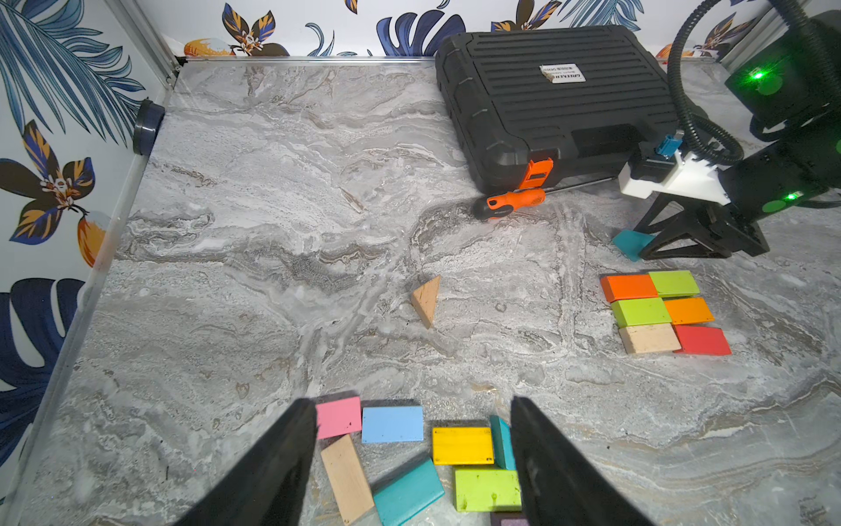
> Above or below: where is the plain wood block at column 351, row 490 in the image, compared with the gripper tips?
Below
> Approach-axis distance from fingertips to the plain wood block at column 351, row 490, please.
8.3 centimetres
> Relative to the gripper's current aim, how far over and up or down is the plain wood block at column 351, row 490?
Left: 5.7 centimetres / down: 21.6 centimetres
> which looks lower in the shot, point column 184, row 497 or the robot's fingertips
Point column 184, row 497
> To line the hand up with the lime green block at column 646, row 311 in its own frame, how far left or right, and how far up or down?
Right: 28.6 centimetres / down: 14.0 centimetres
